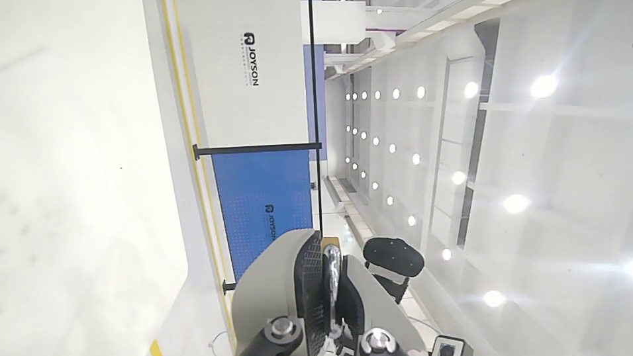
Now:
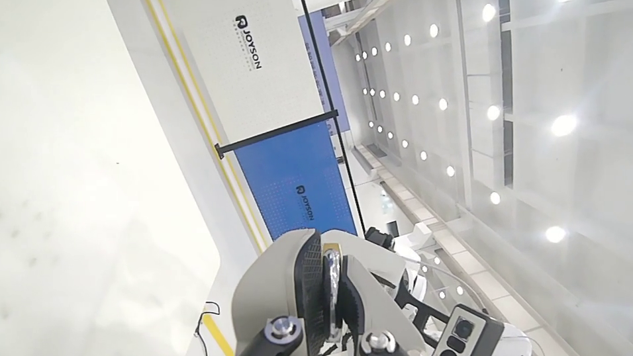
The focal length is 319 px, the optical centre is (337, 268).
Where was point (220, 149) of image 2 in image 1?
[197, 151]
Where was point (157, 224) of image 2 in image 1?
[144, 232]
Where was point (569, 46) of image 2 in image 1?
[533, 136]
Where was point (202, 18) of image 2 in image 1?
[211, 24]
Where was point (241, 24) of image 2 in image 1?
[248, 40]
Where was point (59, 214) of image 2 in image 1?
[65, 215]
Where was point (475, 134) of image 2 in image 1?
[439, 193]
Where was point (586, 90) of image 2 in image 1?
[540, 177]
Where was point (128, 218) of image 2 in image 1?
[120, 223]
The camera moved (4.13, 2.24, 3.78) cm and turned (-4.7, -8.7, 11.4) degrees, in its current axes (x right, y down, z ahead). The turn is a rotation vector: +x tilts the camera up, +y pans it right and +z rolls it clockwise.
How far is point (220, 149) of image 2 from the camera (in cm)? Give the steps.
Same point in image 1: (197, 151)
Lens distortion: small
Without the rotation = (197, 151) rotated by (4.7, 8.7, -11.4) degrees = (226, 153)
Parallax in x = 226 - 220 = 6 px, too small to triangulate
Depth by eye: about 308.1 cm
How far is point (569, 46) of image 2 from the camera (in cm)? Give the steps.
Same point in image 1: (533, 136)
Lens distortion: too large to triangulate
Depth by eye: about 599.8 cm
